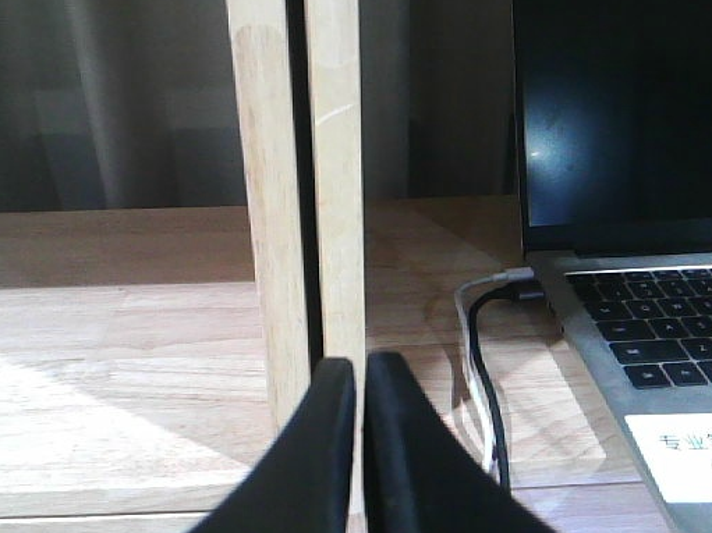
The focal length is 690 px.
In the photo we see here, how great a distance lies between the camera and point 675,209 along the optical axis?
1.535 ft

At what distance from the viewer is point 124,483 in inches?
12.51

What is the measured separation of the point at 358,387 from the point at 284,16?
126mm

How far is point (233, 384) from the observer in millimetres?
374

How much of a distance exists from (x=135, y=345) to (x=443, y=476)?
0.36 m

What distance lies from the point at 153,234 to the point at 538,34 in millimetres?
320

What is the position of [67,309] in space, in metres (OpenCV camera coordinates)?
(-0.184, 0.027, 0.446)

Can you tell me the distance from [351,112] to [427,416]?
0.16 metres

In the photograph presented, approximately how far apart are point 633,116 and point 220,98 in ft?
1.15

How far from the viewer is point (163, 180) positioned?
0.65 metres

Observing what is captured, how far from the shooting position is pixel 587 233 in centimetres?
46.7

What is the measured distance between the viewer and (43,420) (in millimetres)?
354

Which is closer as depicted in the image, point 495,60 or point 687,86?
point 687,86

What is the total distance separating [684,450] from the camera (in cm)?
31.4

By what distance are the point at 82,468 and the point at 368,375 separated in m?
0.26

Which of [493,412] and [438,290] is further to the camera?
[438,290]

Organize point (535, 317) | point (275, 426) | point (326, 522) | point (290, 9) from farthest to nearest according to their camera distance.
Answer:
point (535, 317), point (275, 426), point (290, 9), point (326, 522)

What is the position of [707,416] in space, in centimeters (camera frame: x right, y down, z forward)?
(16.6, 7.1, 33.1)

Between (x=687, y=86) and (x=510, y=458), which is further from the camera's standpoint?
(x=687, y=86)

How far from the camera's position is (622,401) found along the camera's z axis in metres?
0.34

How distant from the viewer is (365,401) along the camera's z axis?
105 mm

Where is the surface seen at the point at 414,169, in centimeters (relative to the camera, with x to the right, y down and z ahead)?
(5.5, -9.2, 64.3)

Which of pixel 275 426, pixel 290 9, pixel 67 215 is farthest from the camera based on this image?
pixel 67 215
